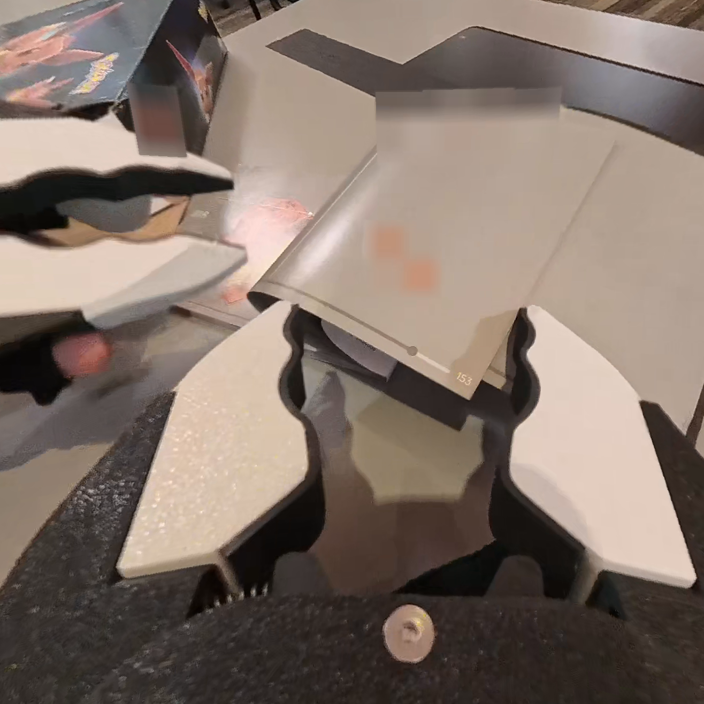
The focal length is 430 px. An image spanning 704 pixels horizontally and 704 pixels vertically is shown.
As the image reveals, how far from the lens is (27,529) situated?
0.712 ft

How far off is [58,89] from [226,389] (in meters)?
0.330

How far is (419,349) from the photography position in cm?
13.7

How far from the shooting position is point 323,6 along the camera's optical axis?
500 mm

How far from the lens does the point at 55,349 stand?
0.162m

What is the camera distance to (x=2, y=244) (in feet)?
0.490

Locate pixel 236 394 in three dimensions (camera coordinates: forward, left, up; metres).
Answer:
(0.094, 0.022, -0.008)

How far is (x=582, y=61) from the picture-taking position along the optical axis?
0.293 m

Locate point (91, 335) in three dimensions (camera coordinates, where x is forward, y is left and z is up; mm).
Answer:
(162, 87, 6)

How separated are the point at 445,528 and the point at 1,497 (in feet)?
0.690

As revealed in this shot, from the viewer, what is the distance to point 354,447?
187 millimetres

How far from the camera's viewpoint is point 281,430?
0.084 m

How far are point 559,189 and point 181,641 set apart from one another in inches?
6.59

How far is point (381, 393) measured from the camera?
19.6 centimetres

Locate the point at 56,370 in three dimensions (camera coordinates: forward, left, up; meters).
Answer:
(0.167, 0.100, -0.006)
